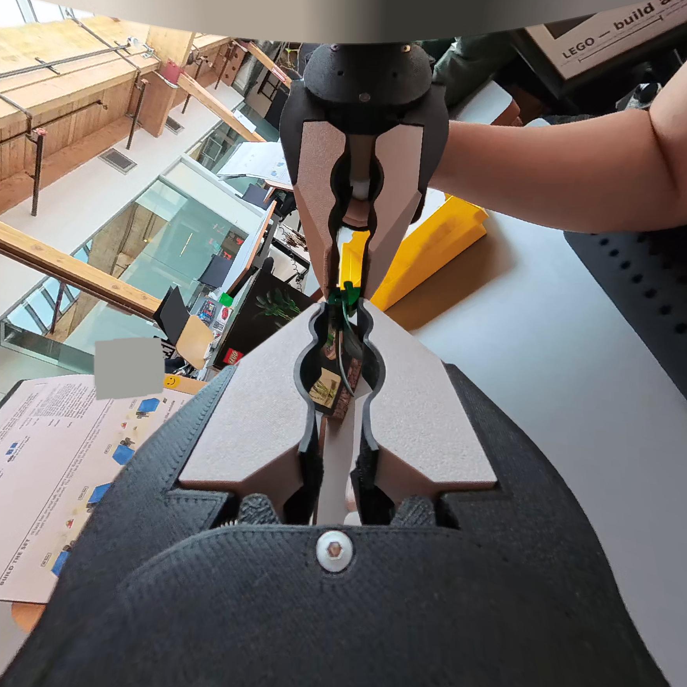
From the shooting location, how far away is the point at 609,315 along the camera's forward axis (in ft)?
1.065

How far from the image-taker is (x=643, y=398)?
276 mm

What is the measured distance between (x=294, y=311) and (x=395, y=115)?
0.436 meters

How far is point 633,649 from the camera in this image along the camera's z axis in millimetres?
45

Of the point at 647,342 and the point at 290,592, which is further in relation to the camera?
the point at 647,342

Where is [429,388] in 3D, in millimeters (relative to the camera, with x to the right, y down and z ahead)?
(24, 12, 87)

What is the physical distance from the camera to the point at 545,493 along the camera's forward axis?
0.206 feet

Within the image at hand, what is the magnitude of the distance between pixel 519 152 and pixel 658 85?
0.416 metres

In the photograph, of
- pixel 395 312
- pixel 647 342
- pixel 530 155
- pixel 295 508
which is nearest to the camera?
pixel 530 155

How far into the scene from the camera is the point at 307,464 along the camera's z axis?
0.075 meters

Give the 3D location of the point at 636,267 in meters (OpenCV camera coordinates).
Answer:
(0.288, -0.075, 0.304)

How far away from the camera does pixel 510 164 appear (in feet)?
0.814

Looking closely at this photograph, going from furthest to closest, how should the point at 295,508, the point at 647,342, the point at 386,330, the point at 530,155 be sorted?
the point at 295,508 → the point at 647,342 → the point at 530,155 → the point at 386,330

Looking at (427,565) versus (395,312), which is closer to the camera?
(427,565)

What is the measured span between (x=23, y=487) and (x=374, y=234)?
0.570 meters

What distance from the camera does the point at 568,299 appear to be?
367mm

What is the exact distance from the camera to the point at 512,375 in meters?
0.380

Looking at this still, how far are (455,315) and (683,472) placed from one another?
30.7 centimetres

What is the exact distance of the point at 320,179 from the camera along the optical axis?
162 mm

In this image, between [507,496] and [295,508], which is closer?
[507,496]

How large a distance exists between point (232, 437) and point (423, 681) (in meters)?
0.053

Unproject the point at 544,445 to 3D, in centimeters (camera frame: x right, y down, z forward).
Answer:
(20.3, 10.1, 32.0)

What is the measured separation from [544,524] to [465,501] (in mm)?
14
